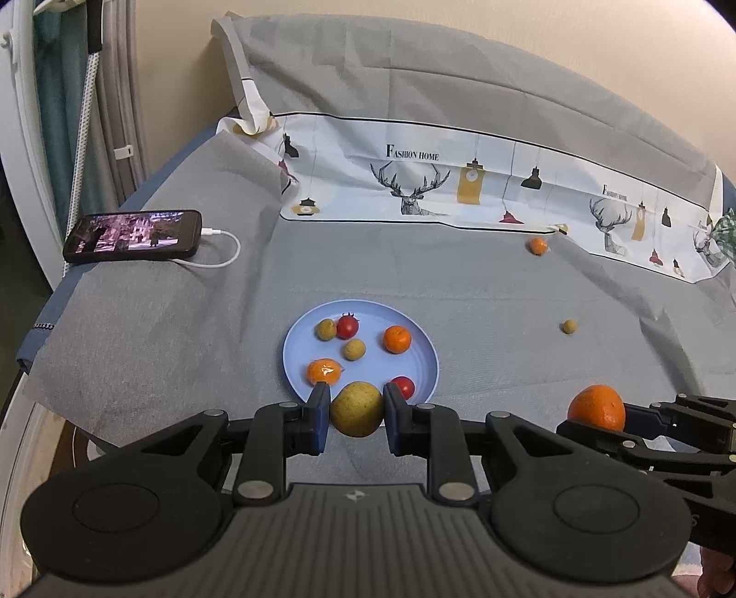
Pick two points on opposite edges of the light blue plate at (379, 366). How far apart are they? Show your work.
Real size ≈ 20.2 cm
Opposite edges: (283, 348), (436, 353)
Size in the image = √((436 - 283)² + (353 - 348)²) = 153 px
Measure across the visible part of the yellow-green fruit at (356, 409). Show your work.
Real size ≈ 2.2 cm
Opposite edges: (356, 381), (356, 437)
Size in the image = 437 - 381 = 56 px
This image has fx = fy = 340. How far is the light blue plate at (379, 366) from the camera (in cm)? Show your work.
Depth = focal length × real size / size in the image = 340 × 20.2 / 153 = 44.9 cm
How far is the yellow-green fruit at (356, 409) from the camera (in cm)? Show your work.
Depth = focal length × real size / size in the image = 340 × 2.2 / 56 = 13.4 cm
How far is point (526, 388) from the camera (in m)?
0.454
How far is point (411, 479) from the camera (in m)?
0.351
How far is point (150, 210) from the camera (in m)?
0.354
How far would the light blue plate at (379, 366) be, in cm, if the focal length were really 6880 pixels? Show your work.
Depth = focal length × real size / size in the image = 6880 × 20.2 / 153 = 908.3 cm
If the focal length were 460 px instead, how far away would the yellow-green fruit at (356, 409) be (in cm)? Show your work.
Depth = focal length × real size / size in the image = 460 × 2.2 / 56 = 18.1 cm
